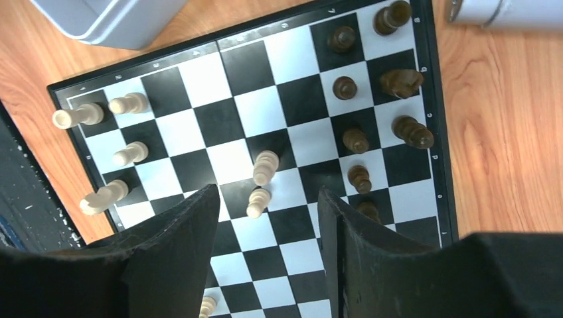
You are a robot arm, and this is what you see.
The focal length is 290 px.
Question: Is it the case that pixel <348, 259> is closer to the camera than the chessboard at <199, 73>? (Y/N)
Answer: Y.

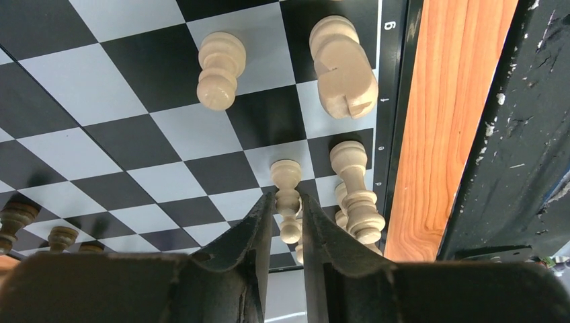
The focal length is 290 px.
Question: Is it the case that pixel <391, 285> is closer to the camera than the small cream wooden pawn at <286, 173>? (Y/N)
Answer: Y.

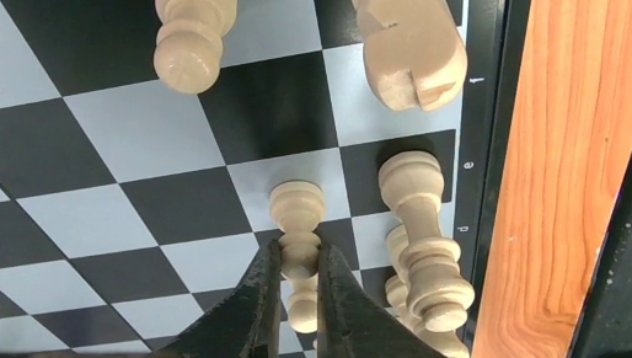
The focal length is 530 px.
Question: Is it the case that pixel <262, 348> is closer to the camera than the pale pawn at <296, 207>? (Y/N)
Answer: Y.

